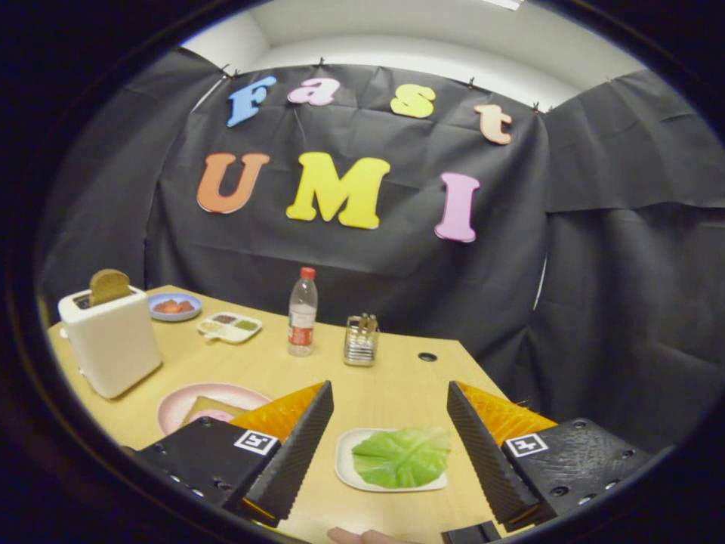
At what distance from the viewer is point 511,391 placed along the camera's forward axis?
0.784 metres

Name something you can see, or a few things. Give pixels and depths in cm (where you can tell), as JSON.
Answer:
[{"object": "red cap", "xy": [307, 273], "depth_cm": 53.3}, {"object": "white divided tray", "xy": [229, 326], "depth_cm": 56.0}, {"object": "brown bread slice", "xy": [109, 285]}, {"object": "white toaster", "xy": [112, 341]}, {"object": "small metal rack", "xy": [362, 341], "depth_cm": 53.4}, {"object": "pink plate", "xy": [177, 404]}]

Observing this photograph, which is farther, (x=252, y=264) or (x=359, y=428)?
(x=252, y=264)

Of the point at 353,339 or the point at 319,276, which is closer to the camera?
the point at 353,339

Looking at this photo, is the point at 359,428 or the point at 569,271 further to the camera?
the point at 569,271

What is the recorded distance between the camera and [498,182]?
2.666 ft

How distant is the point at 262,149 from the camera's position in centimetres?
85.0

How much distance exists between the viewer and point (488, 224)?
33.67 inches

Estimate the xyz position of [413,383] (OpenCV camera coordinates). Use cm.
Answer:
(10.3, 28.1, 47.4)

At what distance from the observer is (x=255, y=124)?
827 mm

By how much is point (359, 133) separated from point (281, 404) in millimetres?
1040

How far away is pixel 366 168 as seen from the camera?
2.852 ft

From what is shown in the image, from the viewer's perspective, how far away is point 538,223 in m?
0.792

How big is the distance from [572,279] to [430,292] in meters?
0.565

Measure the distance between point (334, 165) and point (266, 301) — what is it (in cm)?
65.3

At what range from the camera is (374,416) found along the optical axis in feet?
1.141

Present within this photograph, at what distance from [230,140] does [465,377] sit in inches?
53.56

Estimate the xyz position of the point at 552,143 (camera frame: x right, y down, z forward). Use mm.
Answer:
(860, -728, 723)
